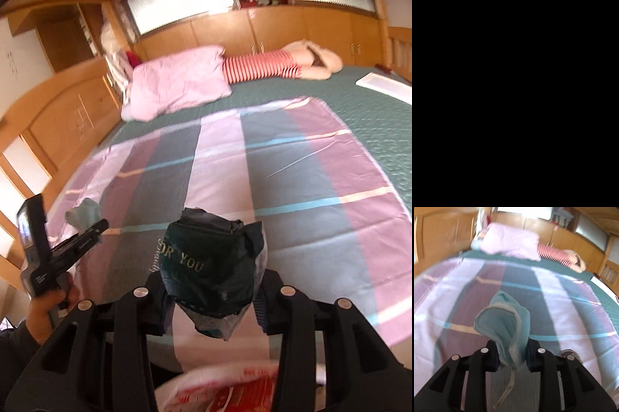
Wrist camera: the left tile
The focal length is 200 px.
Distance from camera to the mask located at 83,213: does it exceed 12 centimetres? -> Yes.
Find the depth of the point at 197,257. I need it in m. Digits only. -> 0.071
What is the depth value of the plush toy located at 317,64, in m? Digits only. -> 0.676
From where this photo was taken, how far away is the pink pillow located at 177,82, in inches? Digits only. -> 30.6
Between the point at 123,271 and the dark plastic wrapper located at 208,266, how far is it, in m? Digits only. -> 0.310
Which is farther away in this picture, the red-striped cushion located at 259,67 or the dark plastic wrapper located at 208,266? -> red-striped cushion
